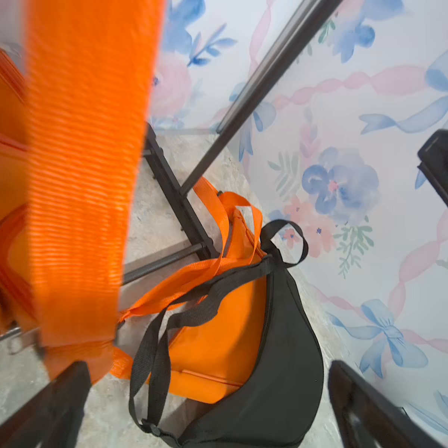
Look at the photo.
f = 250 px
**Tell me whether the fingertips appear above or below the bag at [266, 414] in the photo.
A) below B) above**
B) above

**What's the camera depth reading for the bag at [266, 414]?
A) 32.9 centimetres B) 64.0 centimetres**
A) 32.9 centimetres

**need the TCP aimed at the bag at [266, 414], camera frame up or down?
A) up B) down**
B) down

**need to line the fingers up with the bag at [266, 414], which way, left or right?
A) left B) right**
B) right

